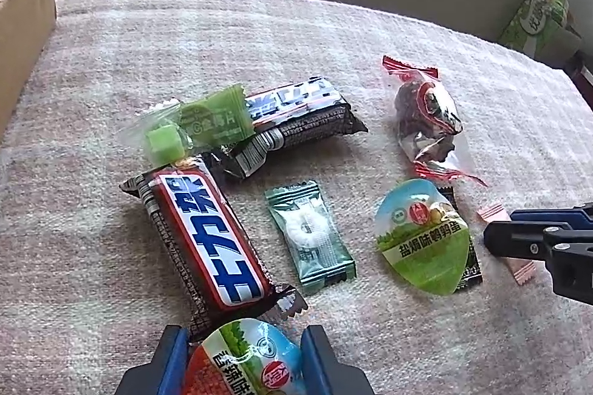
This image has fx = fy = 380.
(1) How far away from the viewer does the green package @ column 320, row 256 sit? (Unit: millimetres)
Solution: roughly 147mm
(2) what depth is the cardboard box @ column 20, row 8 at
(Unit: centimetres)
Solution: roughly 12.8cm
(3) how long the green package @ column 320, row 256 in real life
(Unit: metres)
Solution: roughly 0.046m
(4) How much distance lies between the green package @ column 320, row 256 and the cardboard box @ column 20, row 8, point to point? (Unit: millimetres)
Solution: roughly 180mm
